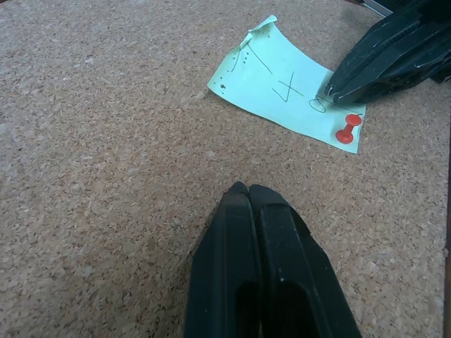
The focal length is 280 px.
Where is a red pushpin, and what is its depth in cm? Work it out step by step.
Pixel: (343, 135)
Edge pixels: (341, 142), (357, 115)
Span in the image = √((357 - 341)² + (142 - 115)²) = 31 px
Real span ≈ 1.4 cm
Depth = focal length · real span / span in the image = 280 · 1.4 / 31 = 12.6 cm
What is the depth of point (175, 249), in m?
0.094
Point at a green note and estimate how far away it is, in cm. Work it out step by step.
Pixel: (265, 77)
Edge pixels: (237, 48), (355, 153)
Span in the image = √((355 - 237)² + (153 - 48)²) = 158 px
Real span ≈ 7.6 cm
Depth = focal length · real span / span in the image = 280 · 7.6 / 158 = 13.5 cm
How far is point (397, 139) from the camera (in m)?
0.133
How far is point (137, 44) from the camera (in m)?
0.154
